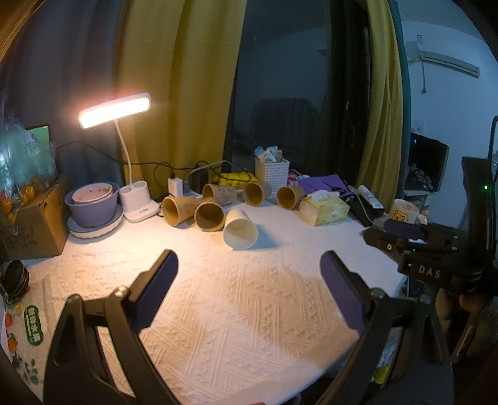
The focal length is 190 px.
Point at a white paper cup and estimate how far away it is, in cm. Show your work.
Position in the image: (241, 231)
Endpoints: (224, 226), (258, 234)
Size in the image = sqrt((258 - 224)**2 + (234 - 226)**2) = 35 px
True size ~ 7.1 cm
Distance = focal length * true size / size in the image = 190 * 7.1 / 35 = 38.5 cm
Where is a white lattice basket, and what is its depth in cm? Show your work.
Position in the image: (274, 173)
Endpoints: (256, 176), (287, 178)
Size in the image = sqrt((287 - 256)**2 + (178 - 176)**2) = 31 px
True size ~ 10.8 cm
Distance = focal length * true size / size in the image = 190 * 10.8 / 31 = 66.2 cm
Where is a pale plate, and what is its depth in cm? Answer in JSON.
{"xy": [102, 230], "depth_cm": 35.2}
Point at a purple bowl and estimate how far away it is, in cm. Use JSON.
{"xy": [94, 214], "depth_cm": 34.0}
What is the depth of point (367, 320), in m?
0.06
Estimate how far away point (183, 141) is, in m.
0.52
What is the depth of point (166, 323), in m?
0.21
